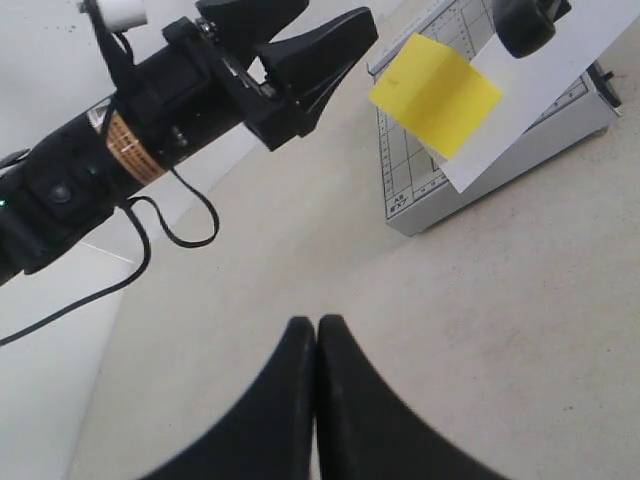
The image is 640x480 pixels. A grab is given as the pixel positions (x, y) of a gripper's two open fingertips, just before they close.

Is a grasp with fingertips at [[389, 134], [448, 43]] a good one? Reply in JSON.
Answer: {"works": true}

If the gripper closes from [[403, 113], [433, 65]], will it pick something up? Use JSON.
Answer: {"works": false, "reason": "too_narrow"}

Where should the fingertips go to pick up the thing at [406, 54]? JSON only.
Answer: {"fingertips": [[398, 139], [467, 49]]}

